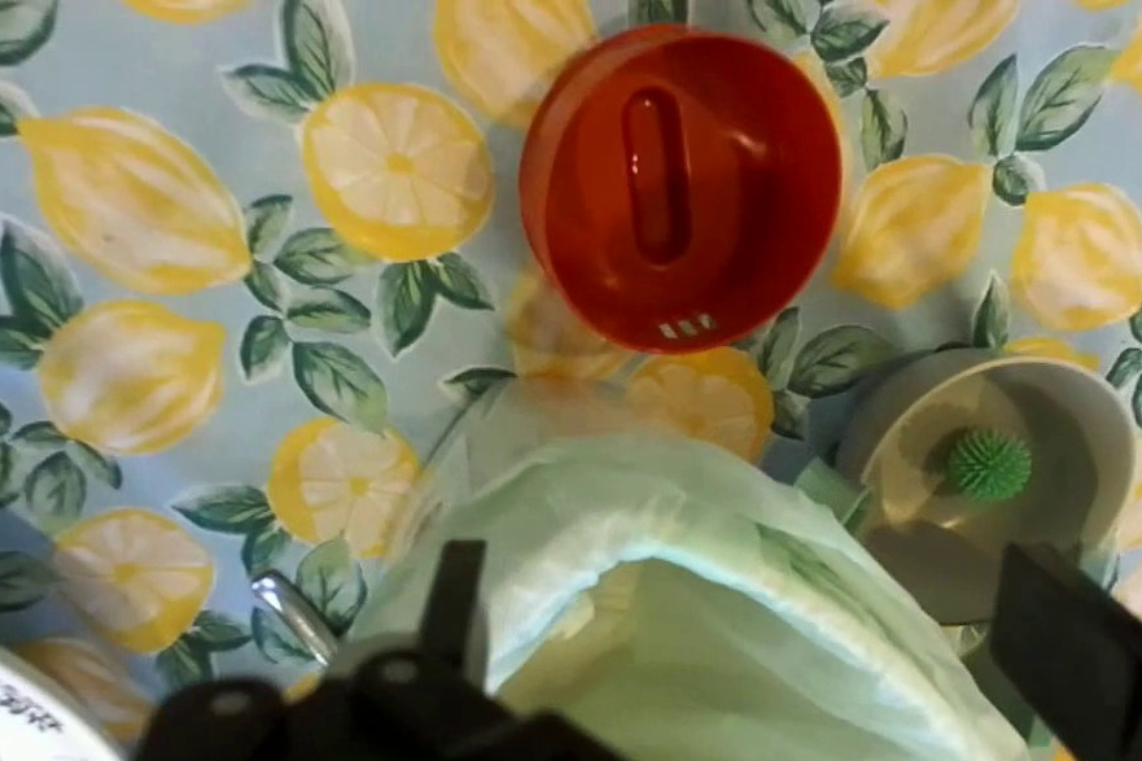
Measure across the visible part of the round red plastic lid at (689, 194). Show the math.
Actual size ≈ 12.9 cm
Opposite edges: (521, 160), (834, 224)
Apparent size = √((834 - 521)² + (224 - 160)²) = 319 px
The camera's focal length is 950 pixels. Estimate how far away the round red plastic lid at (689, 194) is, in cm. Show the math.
Distance = focal length × actual size / apparent size = 950 × 12.9 / 319 = 38.4 cm
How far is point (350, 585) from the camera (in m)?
0.49
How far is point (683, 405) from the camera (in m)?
0.48
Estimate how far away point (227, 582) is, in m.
0.48
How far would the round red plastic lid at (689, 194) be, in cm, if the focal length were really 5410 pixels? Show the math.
Distance = focal length × actual size / apparent size = 5410 × 12.9 / 319 = 218.8 cm
